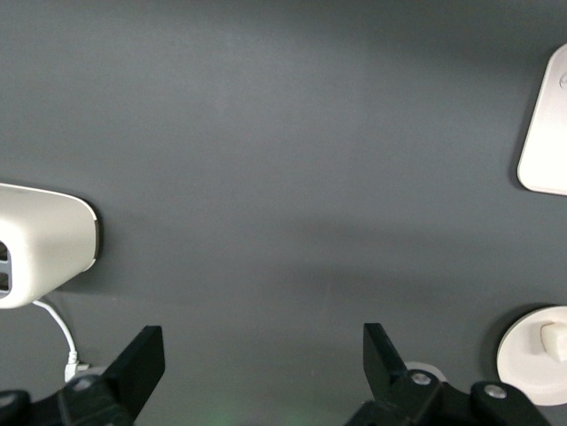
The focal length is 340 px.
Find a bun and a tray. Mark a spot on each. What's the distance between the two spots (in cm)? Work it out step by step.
Bun: at (553, 337), depth ≈ 60.3 cm
Tray: at (546, 133), depth ≈ 53.3 cm
Gap across the image ≈ 35.0 cm
Depth gap = 60.3 − 53.3 = 7.0 cm
Straight-line distance = √(gap across the image² + depth gap²) = √(35.0² + 7.0²) = 35.7 cm
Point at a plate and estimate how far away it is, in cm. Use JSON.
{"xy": [522, 356], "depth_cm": 61.9}
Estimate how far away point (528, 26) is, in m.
0.50
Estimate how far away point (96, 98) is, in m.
0.54
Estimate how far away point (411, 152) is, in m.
0.55
